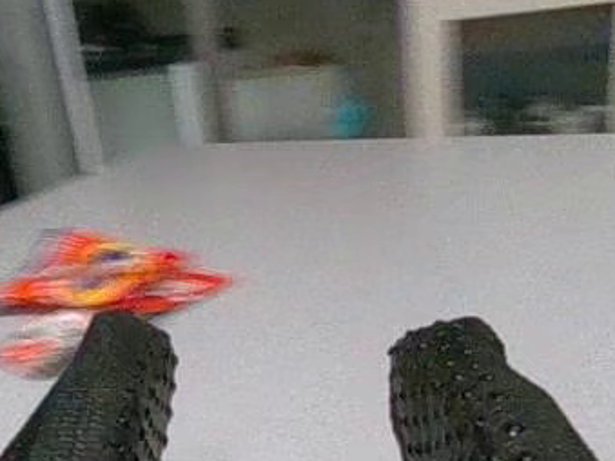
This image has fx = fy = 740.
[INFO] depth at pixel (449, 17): 1136 mm
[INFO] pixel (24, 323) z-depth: 470 mm
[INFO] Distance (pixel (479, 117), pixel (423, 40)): 150 mm
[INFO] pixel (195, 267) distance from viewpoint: 538 mm
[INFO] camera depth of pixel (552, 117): 1164 mm
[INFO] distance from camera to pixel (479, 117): 1198 mm
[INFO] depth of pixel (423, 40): 1162 mm
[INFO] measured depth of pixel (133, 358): 83 mm
